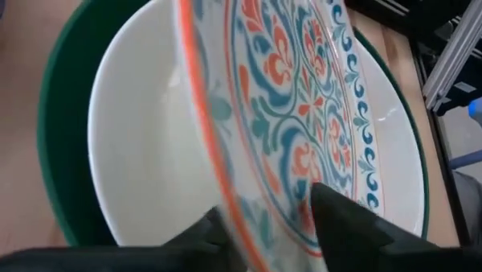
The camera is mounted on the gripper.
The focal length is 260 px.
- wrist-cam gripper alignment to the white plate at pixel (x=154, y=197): 58 millimeters to the left; 6 millimeters down
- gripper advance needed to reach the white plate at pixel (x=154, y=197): 6 millimeters
